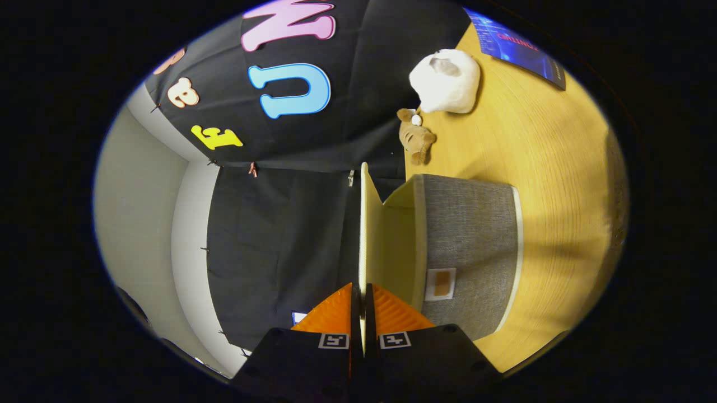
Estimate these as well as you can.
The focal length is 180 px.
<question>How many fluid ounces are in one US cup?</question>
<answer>One US cup contains eight US fluid ounces.</answer>
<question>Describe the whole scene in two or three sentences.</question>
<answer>A gripper with orange fingers is positioned at a grey fabric box on a light wooden table. A white soft toy, a brown soft toy and a dark blue printed item also lie on the table. Behind it hangs black cloth decorated with colourful letters, next to a pale wall.</answer>
<question>Find the distance between the white plush toy located at [445, 81] and the camera. Tell me briefly.</question>
<answer>22.1 cm, roughly.</answer>
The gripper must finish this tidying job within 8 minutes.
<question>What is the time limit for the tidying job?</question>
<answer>8 minutes</answer>
<question>I need to know if the small brown plush bear located at [415, 137] is closer than 30 cm to the camera.</question>
<answer>No.</answer>
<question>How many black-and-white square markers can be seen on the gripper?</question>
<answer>Two</answer>
<question>Between the grey fabric storage box located at [470, 246] and the white plush toy located at [445, 81], how far is it? Answer in a sentence.</question>
<answer>It comes to 30.8 cm.</answer>
<question>Is the spot at pixel [483, 156] nearer the camera than the grey fabric storage box located at [470, 246], or is it the reverse? Answer in a sentence.</question>
<answer>The grey fabric storage box located at [470, 246] is in front.</answer>
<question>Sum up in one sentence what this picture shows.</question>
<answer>A fisheye view from a gripper shows a grey fabric box on a wooden table, with soft toys nearby and a black cloth backdrop behind.</answer>
